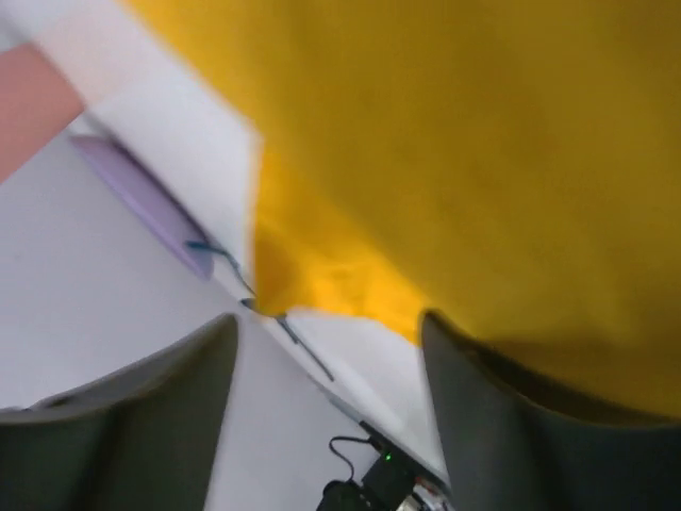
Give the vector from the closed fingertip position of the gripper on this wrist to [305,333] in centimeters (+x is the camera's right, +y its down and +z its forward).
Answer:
(-3.0, 5.2, 25.5)

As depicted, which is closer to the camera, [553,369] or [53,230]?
[553,369]

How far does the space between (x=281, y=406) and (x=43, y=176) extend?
1.928 feet

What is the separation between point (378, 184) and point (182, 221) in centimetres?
31.7

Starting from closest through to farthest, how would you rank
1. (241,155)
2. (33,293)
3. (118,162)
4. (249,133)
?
(249,133), (241,155), (118,162), (33,293)

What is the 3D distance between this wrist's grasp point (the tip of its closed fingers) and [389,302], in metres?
0.02

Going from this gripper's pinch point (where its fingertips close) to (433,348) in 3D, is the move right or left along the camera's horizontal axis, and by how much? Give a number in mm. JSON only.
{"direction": "right", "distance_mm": 33}

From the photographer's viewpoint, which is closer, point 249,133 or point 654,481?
point 654,481

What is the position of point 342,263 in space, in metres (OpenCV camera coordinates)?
(0.001, 0.002, 0.157)

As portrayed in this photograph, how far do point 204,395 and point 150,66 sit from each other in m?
0.13

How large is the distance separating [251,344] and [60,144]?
1.540 ft

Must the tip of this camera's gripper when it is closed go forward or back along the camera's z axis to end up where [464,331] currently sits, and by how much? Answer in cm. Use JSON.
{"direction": "back", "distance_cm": 3.0}

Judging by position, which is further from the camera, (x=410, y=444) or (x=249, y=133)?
(x=410, y=444)

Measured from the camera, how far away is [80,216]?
2.201 ft

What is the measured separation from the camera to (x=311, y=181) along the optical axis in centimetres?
12.8

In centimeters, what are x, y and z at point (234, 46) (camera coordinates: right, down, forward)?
(-2.6, -5.3, 10.2)

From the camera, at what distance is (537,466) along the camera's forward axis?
0.209 feet

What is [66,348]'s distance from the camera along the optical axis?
672 mm

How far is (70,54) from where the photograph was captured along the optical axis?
252 millimetres

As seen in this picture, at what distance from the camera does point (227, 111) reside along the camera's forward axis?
5.46 inches

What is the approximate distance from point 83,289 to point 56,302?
0.04m

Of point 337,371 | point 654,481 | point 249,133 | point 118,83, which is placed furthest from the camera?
point 337,371

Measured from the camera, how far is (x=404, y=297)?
0.14 meters

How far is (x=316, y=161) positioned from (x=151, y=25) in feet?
0.23

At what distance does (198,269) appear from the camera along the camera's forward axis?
426 millimetres

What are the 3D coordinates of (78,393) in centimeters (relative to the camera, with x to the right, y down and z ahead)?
(-4.9, 2.5, 7.7)

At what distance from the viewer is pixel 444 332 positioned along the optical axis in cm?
12.0
